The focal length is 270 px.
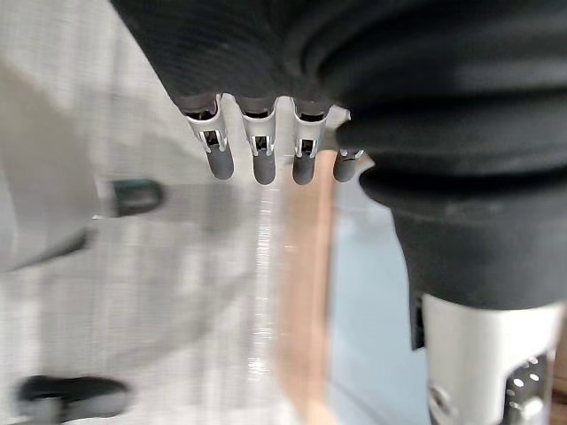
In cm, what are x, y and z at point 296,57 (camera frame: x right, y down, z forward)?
(0.1, -4.0, 6.5)

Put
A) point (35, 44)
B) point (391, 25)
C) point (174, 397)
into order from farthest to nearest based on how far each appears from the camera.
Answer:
point (174, 397)
point (35, 44)
point (391, 25)

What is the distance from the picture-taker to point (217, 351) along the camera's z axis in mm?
589

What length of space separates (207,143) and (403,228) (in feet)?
0.383

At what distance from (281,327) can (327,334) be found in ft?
0.570

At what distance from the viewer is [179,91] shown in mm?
89

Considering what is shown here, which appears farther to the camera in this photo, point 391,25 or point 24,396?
point 24,396

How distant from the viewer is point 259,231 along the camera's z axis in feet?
2.034

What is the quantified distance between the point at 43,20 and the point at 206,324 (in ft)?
2.105

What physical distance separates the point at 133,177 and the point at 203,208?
142mm

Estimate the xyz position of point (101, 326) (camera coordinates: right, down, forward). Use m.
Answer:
(-0.362, 0.198, 0.507)

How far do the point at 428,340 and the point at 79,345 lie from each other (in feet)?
2.088

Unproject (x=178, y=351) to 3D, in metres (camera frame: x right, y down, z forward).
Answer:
(-0.236, 0.269, 0.558)

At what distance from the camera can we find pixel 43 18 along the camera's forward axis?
17.85 inches

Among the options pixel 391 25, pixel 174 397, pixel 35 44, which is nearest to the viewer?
pixel 391 25

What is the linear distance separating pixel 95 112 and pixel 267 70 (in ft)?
1.865

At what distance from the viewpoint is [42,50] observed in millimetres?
455

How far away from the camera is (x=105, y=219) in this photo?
502 mm

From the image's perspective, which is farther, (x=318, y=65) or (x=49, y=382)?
(x=49, y=382)

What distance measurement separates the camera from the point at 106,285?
19.98 inches

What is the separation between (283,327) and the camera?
0.651 meters

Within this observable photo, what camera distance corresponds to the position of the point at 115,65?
500 mm

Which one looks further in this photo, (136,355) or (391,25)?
(136,355)
